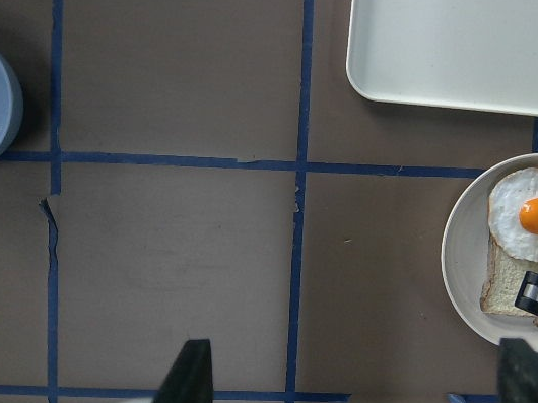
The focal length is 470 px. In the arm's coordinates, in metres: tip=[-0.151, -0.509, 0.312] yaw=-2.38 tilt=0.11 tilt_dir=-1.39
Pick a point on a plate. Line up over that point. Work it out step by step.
Plate: pixel (466, 236)
Where the gripper would land: (310, 233)
Offset right in the image ≈ 0.159 m
Offset up in the image ≈ -0.006 m
Image right, in the arm's axes = (cos(yaw), sin(yaw)) = (cos(-2.38), sin(-2.38)) = (-0.724, -0.690)
Image up, in the arm's axes = (-sin(yaw), cos(yaw)) = (0.690, -0.724)
Move = offset right · image right + offset up · image up = 0.159 · (-0.724, -0.690) + (-0.006) · (0.690, -0.724) = (-0.119, -0.105) m
Target = tip + move = (-0.151, -0.509) + (-0.119, -0.105) = (-0.270, -0.614) m
Length of the move = √((-0.119)² + (-0.105)²) = 0.159 m
Lined up before moving (within 0.02 m)? 0.159 ≥ 0.02, so no
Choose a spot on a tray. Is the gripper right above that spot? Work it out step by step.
Tray: pixel (490, 23)
Where the gripper would land: (310, 233)
Offset right in the image ≈ 0.184 m
Offset up in the image ≈ 0.207 m
Image right, in the arm's axes = (cos(yaw), sin(yaw)) = (cos(-2.38), sin(-2.38)) = (-0.724, -0.690)
Image up, in the arm's axes = (-sin(yaw), cos(yaw)) = (0.690, -0.724)
Move = offset right · image right + offset up · image up = 0.184 · (-0.724, -0.690) + 0.207 · (0.690, -0.724) = (0.010, -0.277) m
Target = tip + move = (-0.151, -0.509) + (0.010, -0.277) = (-0.141, -0.786) m
Length of the move = √(0.010² + (-0.277)²) = 0.277 m
Lined up (within 0.02 m)? 0.277 ≥ 0.02, so no
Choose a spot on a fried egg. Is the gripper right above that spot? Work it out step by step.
Fried egg: pixel (518, 208)
Where the gripper would land: (310, 233)
Offset right in the image ≈ 0.200 m
Offset up in the image ≈ 0.022 m
Image right, in the arm's axes = (cos(yaw), sin(yaw)) = (cos(-2.38), sin(-2.38)) = (-0.724, -0.690)
Image up, in the arm's axes = (-sin(yaw), cos(yaw)) = (0.690, -0.724)
Move = offset right · image right + offset up · image up = 0.200 · (-0.724, -0.690) + 0.022 · (0.690, -0.724) = (-0.130, -0.154) m
Target = tip + move = (-0.151, -0.509) + (-0.130, -0.154) = (-0.281, -0.663) m
Length of the move = √((-0.130)² + (-0.154)²) = 0.202 m
Lined up (within 0.02 m)? 0.202 ≥ 0.02, so no
